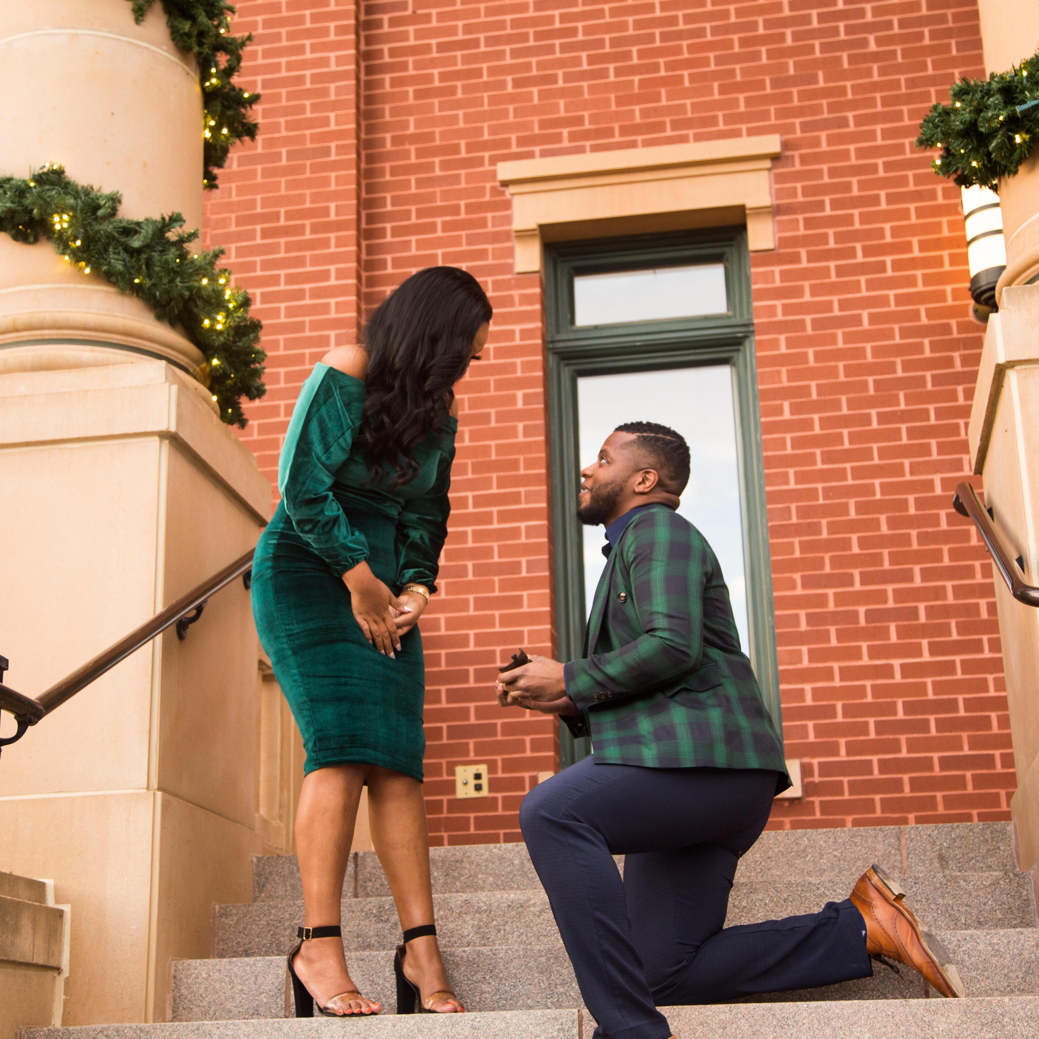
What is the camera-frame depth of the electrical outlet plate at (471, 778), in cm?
667.6
